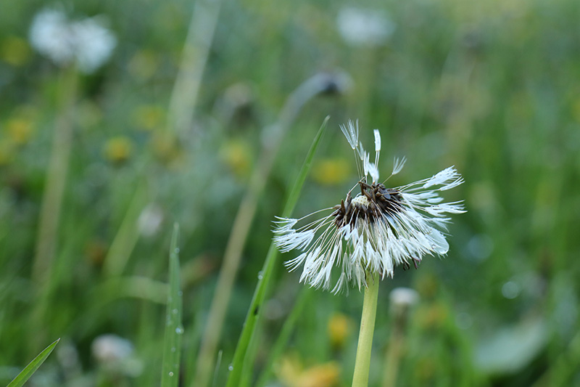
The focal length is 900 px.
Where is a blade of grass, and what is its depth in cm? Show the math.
Pixel: (32, 366)
Edge pixels: (12, 386), (59, 338)
Apparent span = sqrt((59 - 12)^2 + (386 - 338)^2) = 67 px
True span ≈ 1.5 cm
Depth = focal length * true span / apparent span = 900 * 1.5 / 67 = 20.1 cm
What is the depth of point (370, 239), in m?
0.203
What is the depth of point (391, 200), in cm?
20.9
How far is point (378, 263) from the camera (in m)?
0.196
